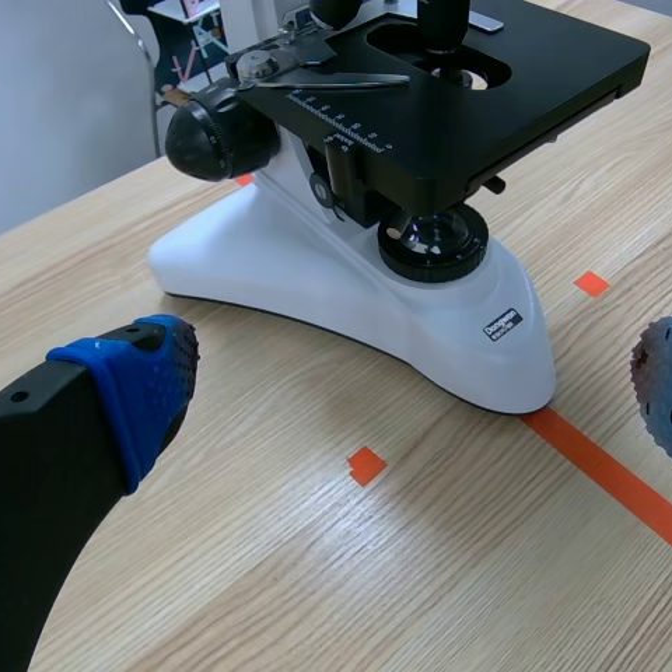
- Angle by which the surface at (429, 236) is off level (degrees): 19°
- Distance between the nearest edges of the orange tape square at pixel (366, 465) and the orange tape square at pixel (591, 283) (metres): 0.196 meters
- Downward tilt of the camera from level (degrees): 51°
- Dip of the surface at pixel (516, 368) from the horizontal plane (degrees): 55°
